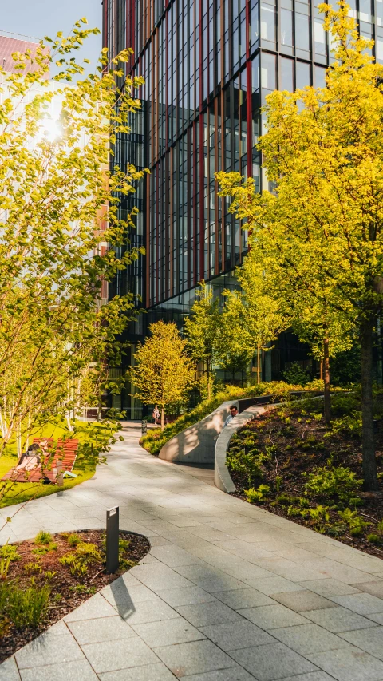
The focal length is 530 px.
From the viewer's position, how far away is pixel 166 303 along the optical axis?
50.4 meters

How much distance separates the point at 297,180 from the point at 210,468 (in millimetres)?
11622

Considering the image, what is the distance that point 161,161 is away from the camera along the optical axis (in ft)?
171

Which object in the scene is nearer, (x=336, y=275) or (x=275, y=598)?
(x=275, y=598)

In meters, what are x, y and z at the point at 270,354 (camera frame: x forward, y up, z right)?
(32.88, -0.90, 4.90)

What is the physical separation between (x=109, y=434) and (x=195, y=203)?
3973cm

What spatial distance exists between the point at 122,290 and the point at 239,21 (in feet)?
114

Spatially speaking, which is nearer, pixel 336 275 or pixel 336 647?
pixel 336 647

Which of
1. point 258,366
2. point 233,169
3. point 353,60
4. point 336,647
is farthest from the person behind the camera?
point 233,169

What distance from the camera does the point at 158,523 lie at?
10.4 metres

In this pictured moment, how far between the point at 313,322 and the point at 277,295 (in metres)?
2.23

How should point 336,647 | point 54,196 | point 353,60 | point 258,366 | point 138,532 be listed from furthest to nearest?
point 258,366
point 353,60
point 138,532
point 54,196
point 336,647

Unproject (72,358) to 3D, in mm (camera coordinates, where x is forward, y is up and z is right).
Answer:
(6230, -217, -1410)

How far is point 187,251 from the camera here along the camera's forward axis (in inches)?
1801

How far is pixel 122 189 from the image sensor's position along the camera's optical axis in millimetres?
6754

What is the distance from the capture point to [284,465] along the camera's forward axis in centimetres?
1384

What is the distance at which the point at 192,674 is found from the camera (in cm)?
474

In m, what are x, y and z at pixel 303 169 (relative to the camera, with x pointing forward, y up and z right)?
(11.62, 3.76, 2.47)

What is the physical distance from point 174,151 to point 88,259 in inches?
1815

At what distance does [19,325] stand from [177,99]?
47.1 m

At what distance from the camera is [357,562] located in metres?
8.10

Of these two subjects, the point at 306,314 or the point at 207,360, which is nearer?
the point at 306,314

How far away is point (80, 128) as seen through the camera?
22.2ft
